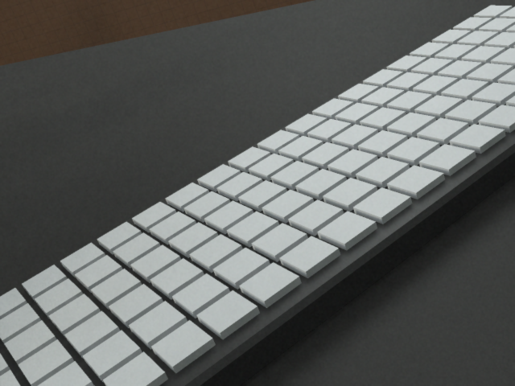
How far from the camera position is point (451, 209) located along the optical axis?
267 mm

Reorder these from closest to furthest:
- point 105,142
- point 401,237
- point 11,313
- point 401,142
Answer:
point 401,237, point 11,313, point 401,142, point 105,142

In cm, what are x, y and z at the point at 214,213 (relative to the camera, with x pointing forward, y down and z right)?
(30.4, 0.9, -1.9)

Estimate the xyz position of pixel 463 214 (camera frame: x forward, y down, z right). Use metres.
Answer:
(0.271, 0.008, 0.081)

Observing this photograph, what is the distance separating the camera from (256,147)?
360 mm

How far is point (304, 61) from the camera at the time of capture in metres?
0.504

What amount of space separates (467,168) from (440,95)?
79 millimetres

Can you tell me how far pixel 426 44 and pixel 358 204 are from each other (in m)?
0.171

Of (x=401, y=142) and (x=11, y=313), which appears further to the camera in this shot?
(x=401, y=142)

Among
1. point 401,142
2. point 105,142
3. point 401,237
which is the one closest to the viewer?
point 401,237

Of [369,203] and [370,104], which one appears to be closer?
[369,203]

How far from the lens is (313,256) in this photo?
25.2 cm

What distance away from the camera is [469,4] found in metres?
0.500

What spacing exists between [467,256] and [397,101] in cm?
11.8

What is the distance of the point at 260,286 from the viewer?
0.805ft

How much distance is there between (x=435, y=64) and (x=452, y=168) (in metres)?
0.116

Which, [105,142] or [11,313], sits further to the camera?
[105,142]

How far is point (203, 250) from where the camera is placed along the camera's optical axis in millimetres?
280

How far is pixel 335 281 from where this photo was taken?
9.52 inches

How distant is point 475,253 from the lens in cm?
25.2

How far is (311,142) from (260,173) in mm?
32

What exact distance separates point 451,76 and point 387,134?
0.211 ft

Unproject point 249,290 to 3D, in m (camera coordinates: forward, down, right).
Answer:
(0.245, 0.035, -0.003)
